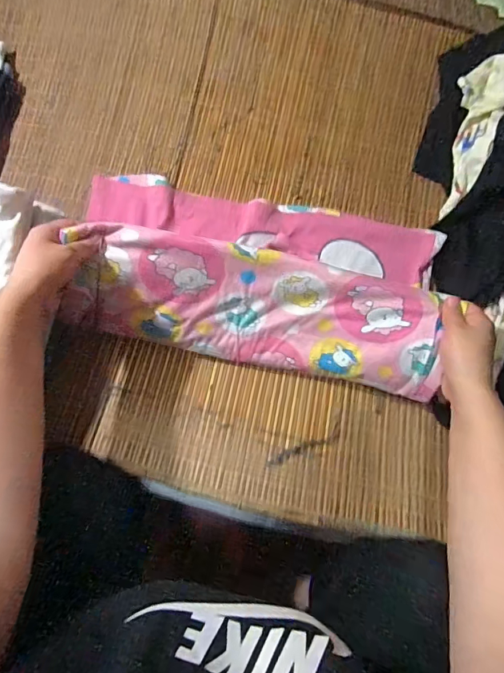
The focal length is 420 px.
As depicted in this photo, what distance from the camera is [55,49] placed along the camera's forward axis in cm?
62.8

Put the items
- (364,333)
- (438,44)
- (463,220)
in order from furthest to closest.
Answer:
1. (438,44)
2. (463,220)
3. (364,333)

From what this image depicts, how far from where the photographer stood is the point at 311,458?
1.645ft

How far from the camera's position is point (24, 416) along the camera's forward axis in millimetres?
338

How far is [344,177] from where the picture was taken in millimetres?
613

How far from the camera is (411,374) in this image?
1.586 ft

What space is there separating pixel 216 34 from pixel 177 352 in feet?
1.623

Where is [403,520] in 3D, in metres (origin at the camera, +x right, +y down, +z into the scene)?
(0.171, 0.207, 0.481)

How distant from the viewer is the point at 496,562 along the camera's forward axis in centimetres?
33.1

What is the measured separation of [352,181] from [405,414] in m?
0.338

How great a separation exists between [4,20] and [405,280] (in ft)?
2.437

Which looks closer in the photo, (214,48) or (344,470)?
(344,470)

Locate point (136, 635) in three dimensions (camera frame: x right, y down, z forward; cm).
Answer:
(-7.1, 18.4, 25.8)

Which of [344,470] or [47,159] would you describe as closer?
[344,470]

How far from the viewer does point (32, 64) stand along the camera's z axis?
62.4 cm

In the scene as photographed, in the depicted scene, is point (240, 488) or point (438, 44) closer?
point (240, 488)

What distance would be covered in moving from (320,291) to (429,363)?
14.3 centimetres

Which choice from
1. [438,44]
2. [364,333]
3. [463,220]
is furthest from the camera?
[438,44]

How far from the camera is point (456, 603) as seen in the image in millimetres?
338

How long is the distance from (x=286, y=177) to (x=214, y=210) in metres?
0.121

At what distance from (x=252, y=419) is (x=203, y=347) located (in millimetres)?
109

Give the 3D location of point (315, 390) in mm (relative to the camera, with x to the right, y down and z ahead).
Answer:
(80, 68, 534)

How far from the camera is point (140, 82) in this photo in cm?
62.3
